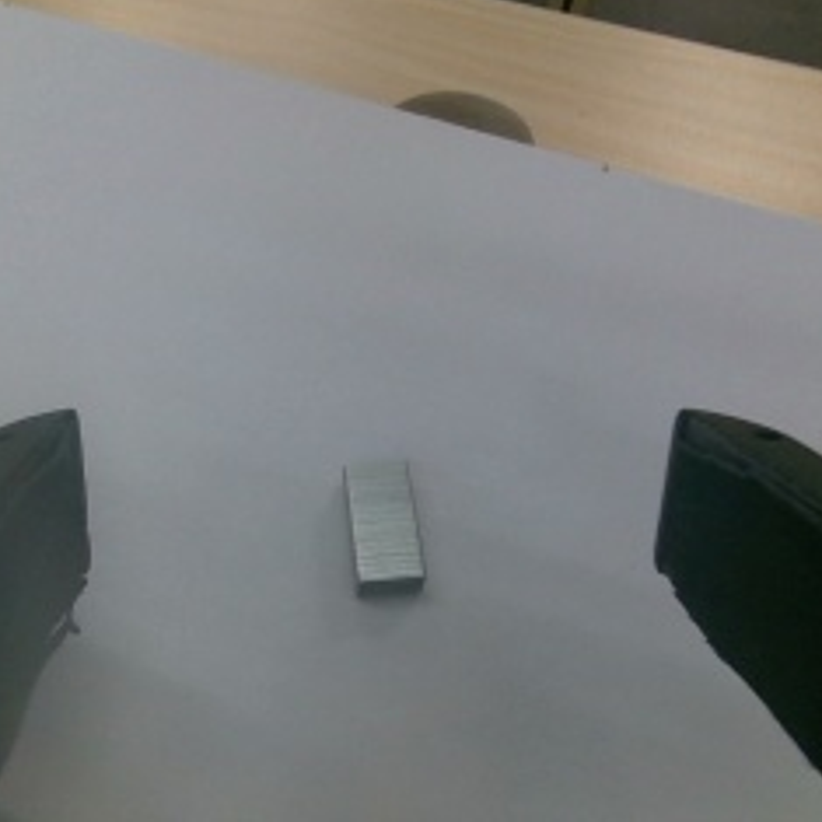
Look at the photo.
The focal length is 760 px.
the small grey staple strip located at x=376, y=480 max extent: 0.025 m
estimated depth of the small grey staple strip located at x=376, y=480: 0.149 m
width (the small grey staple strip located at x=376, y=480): 0.011 m
